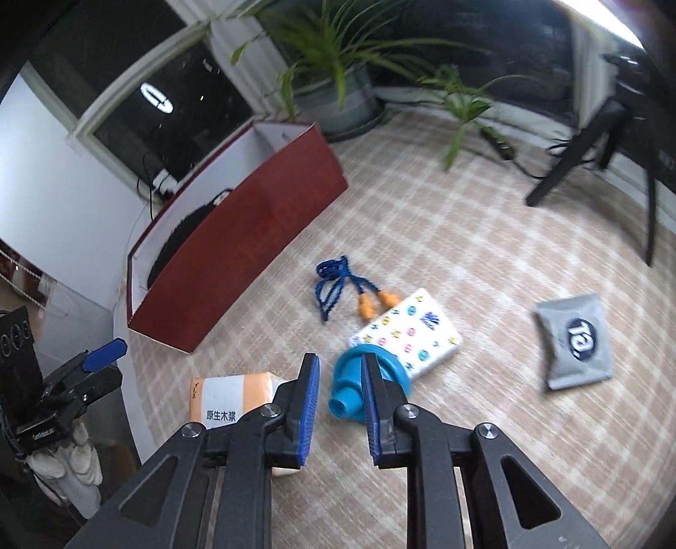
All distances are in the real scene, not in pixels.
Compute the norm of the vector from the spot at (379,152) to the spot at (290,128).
They're about 0.133 m apart.

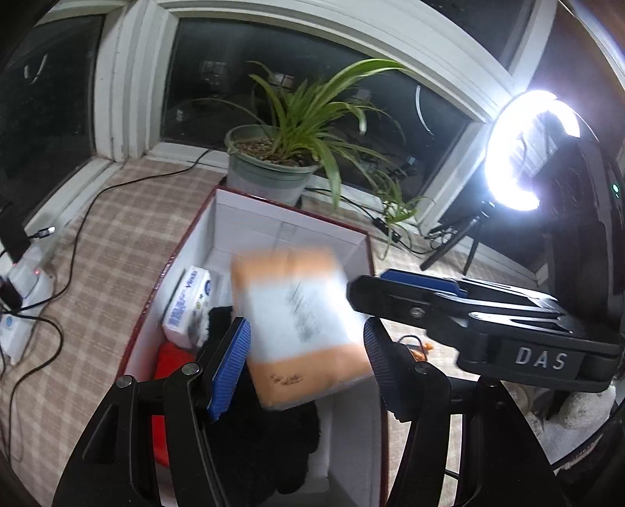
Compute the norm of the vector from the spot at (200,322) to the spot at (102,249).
They're about 0.201 m apart.

